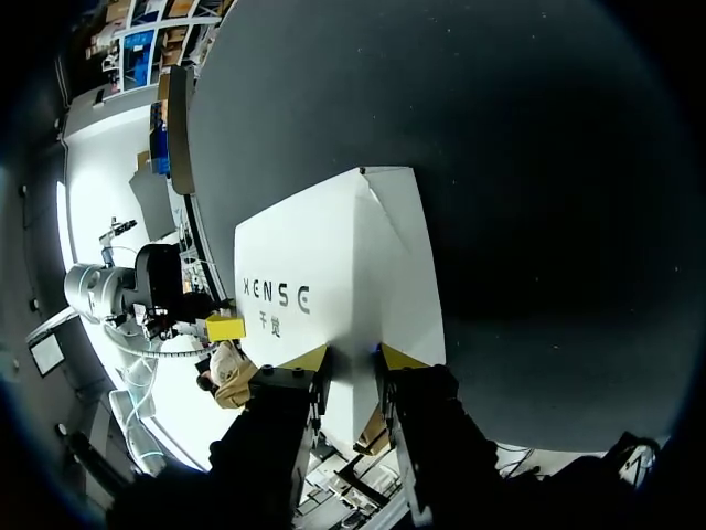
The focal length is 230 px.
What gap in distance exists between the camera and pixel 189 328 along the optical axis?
217mm

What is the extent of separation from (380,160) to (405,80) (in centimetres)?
5.6

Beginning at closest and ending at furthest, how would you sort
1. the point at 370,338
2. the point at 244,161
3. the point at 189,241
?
the point at 370,338, the point at 244,161, the point at 189,241

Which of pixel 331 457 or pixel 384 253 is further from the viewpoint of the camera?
pixel 331 457

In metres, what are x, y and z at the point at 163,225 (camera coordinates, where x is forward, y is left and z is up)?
(2.089, 2.334, 0.485)

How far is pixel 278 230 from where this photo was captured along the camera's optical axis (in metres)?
0.14

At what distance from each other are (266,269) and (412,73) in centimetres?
16.0

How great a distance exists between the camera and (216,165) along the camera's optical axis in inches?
14.52

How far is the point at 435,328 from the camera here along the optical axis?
0.435ft

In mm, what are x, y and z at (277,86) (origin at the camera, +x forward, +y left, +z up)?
(176, 80, 183)

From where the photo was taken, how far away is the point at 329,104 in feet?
0.47

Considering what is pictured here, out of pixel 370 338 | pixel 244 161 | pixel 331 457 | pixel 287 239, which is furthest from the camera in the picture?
pixel 331 457

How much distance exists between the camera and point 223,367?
1.82 metres

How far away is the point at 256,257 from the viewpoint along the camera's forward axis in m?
0.17

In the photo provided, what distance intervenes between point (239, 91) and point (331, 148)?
22.9 centimetres

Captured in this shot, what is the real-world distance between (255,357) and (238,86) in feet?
1.17

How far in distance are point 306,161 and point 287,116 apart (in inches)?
2.19

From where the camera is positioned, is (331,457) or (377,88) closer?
(377,88)

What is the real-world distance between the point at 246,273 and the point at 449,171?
0.18 m

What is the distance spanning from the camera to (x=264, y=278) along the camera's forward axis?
16.1 centimetres

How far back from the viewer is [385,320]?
105 mm

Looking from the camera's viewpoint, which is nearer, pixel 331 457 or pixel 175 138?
pixel 175 138

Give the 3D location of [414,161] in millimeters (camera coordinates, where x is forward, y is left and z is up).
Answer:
(121, -33, 59)
